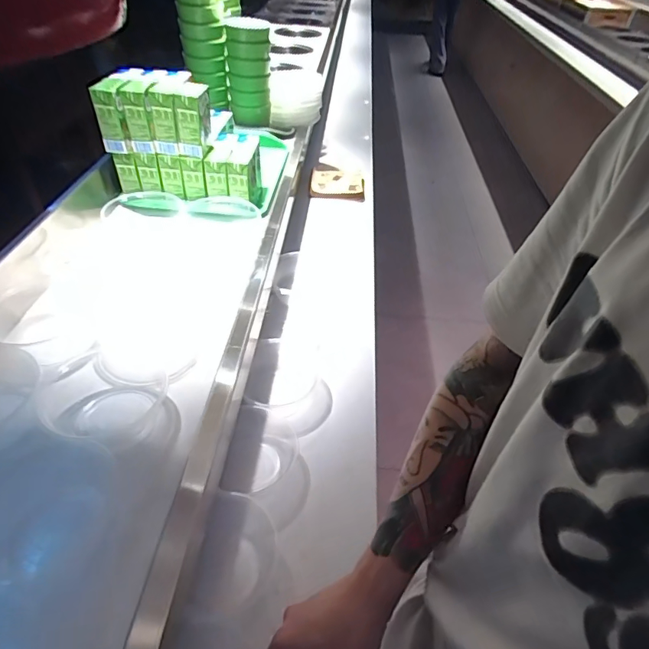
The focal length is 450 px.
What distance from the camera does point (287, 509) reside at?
584mm

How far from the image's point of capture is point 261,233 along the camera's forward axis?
36.63 inches

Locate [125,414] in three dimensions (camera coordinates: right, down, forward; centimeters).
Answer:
(-23.6, 10.7, 53.9)

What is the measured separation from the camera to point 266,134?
1.15 meters

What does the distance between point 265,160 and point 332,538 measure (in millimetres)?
931

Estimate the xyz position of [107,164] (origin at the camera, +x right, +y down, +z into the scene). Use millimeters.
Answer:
(-399, -294, 850)

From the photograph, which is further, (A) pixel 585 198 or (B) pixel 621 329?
(A) pixel 585 198

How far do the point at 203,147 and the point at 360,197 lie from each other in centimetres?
51.0

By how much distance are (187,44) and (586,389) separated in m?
1.12

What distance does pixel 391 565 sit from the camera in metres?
0.34

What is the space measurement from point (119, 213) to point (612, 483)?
35.46 inches

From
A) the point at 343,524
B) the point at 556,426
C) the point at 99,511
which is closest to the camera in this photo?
the point at 556,426

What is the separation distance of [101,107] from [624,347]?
846 millimetres

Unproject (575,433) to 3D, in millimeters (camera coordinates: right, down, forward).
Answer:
(132, 58, 237)

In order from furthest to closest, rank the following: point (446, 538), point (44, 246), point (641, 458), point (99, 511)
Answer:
1. point (44, 246)
2. point (99, 511)
3. point (446, 538)
4. point (641, 458)

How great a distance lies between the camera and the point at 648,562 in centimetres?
19.7

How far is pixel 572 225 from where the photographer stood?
0.28 m

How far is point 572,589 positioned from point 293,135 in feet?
3.91

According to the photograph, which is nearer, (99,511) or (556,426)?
(556,426)

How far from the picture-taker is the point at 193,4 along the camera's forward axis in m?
0.98

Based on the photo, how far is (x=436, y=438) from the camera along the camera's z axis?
37.1 centimetres

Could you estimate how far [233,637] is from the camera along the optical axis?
1.497 feet
